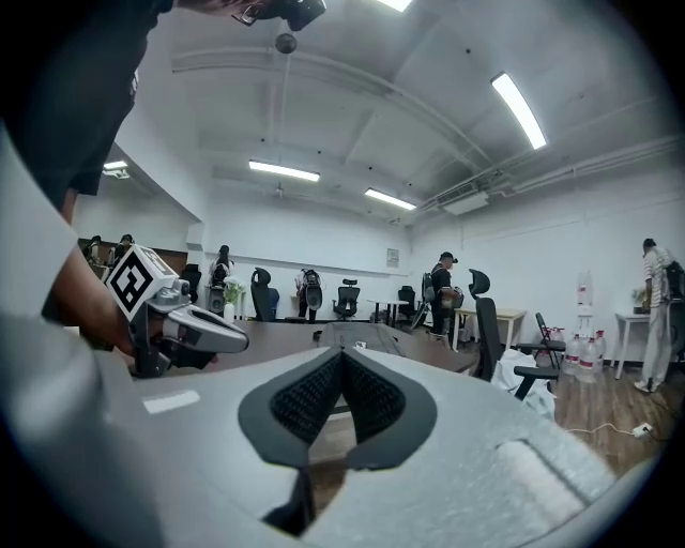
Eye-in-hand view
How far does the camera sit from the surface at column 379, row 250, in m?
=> Close to 4.395 m.
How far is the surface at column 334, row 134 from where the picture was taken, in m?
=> Depth: 2.180 m.
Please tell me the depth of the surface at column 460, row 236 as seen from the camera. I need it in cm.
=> The surface at column 460, row 236 sits about 320.8 cm away.
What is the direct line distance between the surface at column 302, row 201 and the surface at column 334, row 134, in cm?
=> Around 187.0 cm.
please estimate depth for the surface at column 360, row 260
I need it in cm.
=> I'd say 418.6 cm.
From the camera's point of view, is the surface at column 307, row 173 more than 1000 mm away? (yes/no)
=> Yes.
